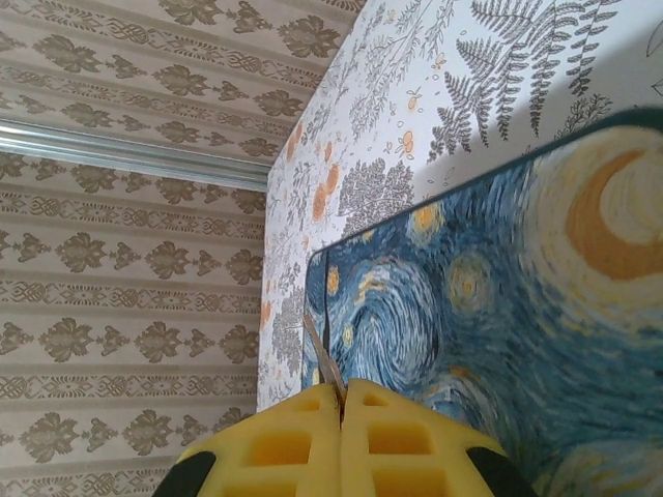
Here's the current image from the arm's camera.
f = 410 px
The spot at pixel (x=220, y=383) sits 70.1 centimeters from the camera.
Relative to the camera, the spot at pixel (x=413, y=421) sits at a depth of 7.2 centimeters.
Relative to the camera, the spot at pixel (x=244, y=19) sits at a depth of 44.9 centimeters.
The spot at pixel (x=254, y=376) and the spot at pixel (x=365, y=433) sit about 70.1 centimeters from each other.
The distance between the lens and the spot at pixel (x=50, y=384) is 61.4 centimeters.
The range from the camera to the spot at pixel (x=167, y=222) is 73.4 centimeters.
